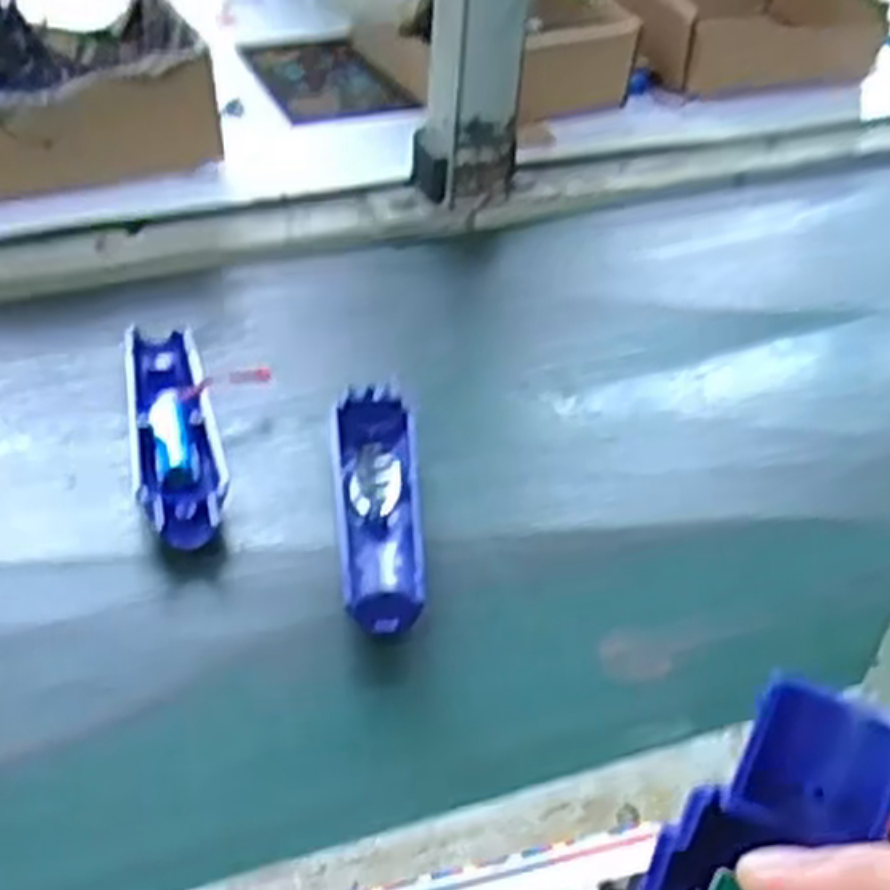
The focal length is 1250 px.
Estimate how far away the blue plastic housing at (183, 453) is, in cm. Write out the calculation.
Opposite edges: (173, 329), (188, 553)
True size ≈ 10.6 cm
Size in the image = √((188 - 173)² + (553 - 329)²) = 225 px
Depth = focal length × true size / size in the image = 1250 × 10.6 / 225 = 58.9 cm
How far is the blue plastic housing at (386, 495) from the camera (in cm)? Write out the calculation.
Opposite edges: (370, 385), (390, 636)
True size ≈ 11.2 cm
Size in the image = √((390 - 370)² + (636 - 385)²) = 252 px
Depth = focal length × true size / size in the image = 1250 × 11.2 / 252 = 55.6 cm
